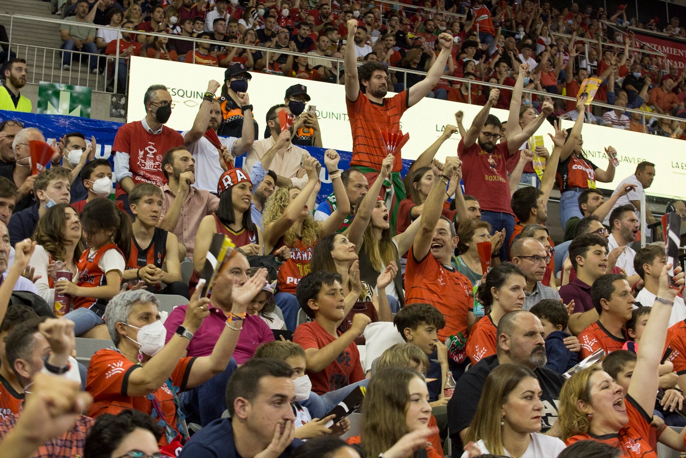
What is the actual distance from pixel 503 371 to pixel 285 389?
1213mm

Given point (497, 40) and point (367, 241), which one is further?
point (497, 40)

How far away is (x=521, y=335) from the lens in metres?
4.57

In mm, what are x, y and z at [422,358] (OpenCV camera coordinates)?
(411, 666, 4352)

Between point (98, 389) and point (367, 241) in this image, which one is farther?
point (367, 241)

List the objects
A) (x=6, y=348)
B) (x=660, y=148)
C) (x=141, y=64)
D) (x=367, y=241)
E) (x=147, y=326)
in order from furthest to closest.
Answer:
(x=660, y=148)
(x=141, y=64)
(x=367, y=241)
(x=147, y=326)
(x=6, y=348)

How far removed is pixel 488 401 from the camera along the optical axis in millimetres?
3957

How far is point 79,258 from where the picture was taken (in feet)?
17.6

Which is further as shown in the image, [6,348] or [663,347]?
[663,347]

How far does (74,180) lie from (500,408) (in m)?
4.59

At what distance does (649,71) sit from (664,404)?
14236 millimetres

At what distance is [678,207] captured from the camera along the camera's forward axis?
10602 millimetres

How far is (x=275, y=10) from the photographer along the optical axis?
12805mm

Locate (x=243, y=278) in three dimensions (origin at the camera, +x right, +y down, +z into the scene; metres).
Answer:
(-0.55, 0.27, 4.68)

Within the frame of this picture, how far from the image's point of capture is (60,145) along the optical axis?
7.42m

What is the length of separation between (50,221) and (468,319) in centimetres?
288

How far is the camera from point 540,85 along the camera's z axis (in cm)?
1459

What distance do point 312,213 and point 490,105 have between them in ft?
7.10

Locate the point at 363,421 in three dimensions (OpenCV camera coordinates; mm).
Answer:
(88, 818, 3580)

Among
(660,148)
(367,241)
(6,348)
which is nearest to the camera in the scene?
(6,348)

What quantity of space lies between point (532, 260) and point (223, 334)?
3.08 meters

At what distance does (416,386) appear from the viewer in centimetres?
357

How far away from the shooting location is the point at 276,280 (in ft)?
18.1
